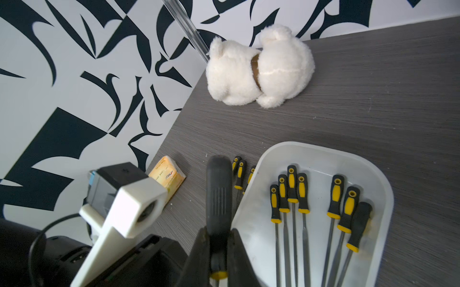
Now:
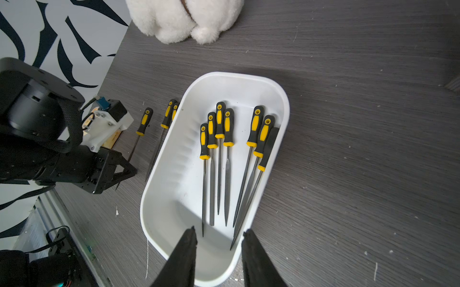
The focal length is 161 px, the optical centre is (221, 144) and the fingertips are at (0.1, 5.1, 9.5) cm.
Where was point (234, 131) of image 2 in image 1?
[309, 197]
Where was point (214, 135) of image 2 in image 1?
[286, 199]
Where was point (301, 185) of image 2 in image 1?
[409, 278]
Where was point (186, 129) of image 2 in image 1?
[258, 191]
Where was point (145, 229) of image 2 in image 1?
out of view
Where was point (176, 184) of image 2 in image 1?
[245, 245]
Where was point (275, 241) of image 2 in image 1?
out of view
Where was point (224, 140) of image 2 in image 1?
[298, 205]
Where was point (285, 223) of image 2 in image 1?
out of view
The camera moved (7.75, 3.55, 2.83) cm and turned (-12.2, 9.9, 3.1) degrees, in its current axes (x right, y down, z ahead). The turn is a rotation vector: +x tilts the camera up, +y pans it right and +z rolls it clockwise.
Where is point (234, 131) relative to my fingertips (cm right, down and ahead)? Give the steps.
Match in image 1: (309, 197)
Lens distortion: small
Without the rotation = (309, 197) rotated by (12.2, -9.9, -3.1) degrees = (274, 155)
Disparity in x = 274 - 234 = 40 px
Pixels from centre = 274 - 221 = 53 px
Depth = (focal length × move right - pixels from centre × move ahead) / disparity = (161 × 7.75 - 53 × 2.83) / 40 = (1247.75 - 149.99) / 40 = 1097.76 / 40 = 27.4 cm
Right of the camera = (x - centre x) × depth / focal length = (234 - 221) × 27.4 / 161 = 2.2 cm
Down from the camera = (y - centre y) × depth / focal length = (131 - 144) × 27.4 / 161 = -2.2 cm
Offset = (right, down, depth) - fingertips = (2.2, -2.2, 27.4) - (0.1, 5.1, 9.5) = (2.1, -7.3, 17.9) cm
Between the fingers? no
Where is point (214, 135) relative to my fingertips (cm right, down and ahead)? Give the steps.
Match in image 1: (286, 199)
Lens distortion: small
Without the rotation = (286, 199) rotated by (12.2, -9.9, -3.1) degrees = (255, 158)
Disparity in x = 255 - 214 = 41 px
Pixels from centre = 255 - 221 = 34 px
Depth = (focal length × move right - pixels from centre × move ahead) / disparity = (161 × 7.75 - 34 × 2.83) / 41 = (1247.75 - 96.22) / 41 = 1151.53 / 41 = 28.1 cm
Right of the camera = (x - centre x) × depth / focal length = (214 - 221) × 28.1 / 161 = -1.2 cm
Down from the camera = (y - centre y) × depth / focal length = (135 - 144) × 28.1 / 161 = -1.6 cm
Offset = (right, down, depth) - fingertips = (-1.2, -1.6, 28.1) - (0.1, 5.1, 9.5) = (-1.3, -6.7, 18.6) cm
Between the fingers? no
